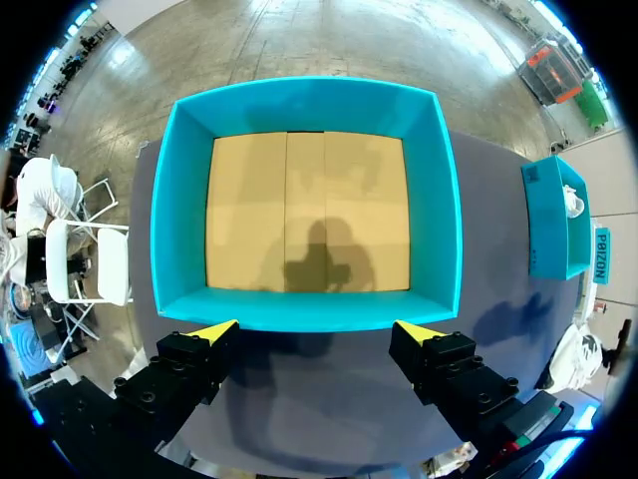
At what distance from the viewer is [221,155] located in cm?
33.6

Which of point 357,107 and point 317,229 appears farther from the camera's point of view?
point 317,229

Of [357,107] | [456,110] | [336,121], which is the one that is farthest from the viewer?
[456,110]

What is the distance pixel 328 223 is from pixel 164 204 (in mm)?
249

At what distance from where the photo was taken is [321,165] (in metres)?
0.34

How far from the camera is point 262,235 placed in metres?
0.34

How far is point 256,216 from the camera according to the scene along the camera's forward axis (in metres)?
0.34

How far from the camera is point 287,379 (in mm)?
343

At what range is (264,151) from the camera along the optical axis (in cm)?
33.7

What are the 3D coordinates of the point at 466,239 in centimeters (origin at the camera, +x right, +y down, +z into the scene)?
(29.6, -0.9, 34.5)

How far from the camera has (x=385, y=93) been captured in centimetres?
21.9

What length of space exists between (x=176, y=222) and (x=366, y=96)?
31.9 cm

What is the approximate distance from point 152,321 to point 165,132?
39.0 centimetres

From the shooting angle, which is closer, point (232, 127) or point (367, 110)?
point (367, 110)

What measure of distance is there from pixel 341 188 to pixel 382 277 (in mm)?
164

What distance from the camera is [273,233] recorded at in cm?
33.8

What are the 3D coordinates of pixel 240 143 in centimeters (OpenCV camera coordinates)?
(-14.0, -18.5, 33.6)

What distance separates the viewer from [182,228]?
0.877ft

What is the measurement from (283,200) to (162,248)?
0.664ft

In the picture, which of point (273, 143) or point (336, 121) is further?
point (273, 143)

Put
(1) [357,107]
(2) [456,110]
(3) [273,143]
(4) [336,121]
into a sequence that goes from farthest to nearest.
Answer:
1. (2) [456,110]
2. (3) [273,143]
3. (4) [336,121]
4. (1) [357,107]

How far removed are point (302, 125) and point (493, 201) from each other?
43.9 centimetres

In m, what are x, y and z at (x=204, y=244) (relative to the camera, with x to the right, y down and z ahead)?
(-0.198, 0.001, 0.335)
